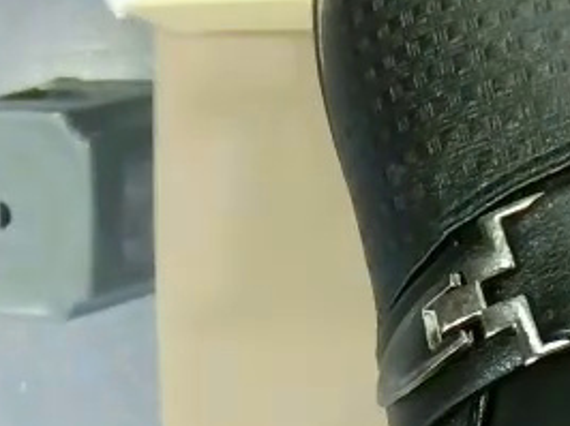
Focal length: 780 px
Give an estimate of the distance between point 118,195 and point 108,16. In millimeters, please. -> The distance is about 478 millimeters.
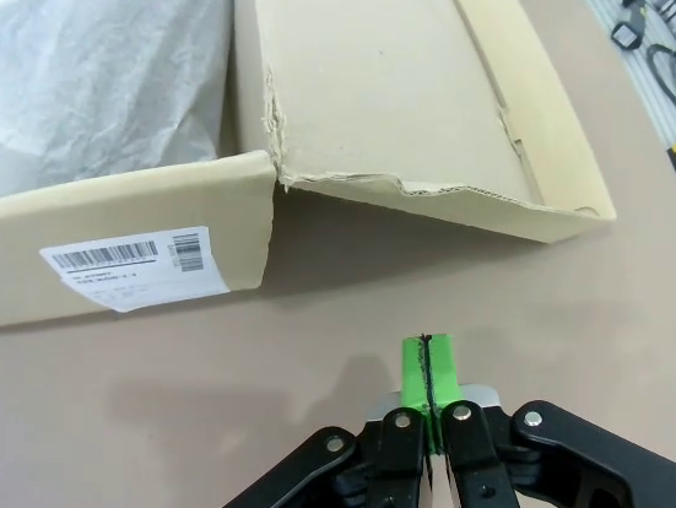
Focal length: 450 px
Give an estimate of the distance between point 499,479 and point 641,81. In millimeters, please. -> The distance is about 742 millimeters.
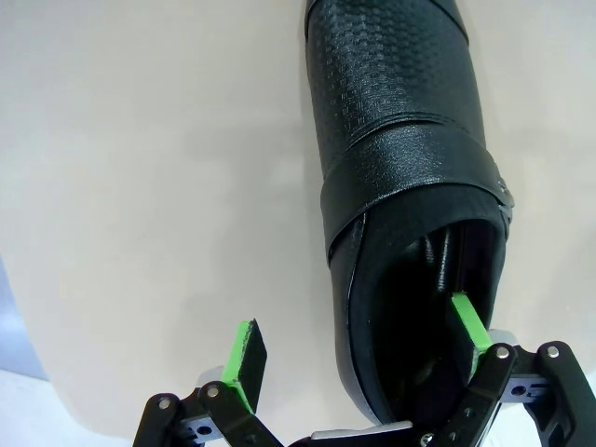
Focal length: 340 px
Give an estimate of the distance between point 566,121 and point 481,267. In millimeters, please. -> The distance is about 170 millimeters.
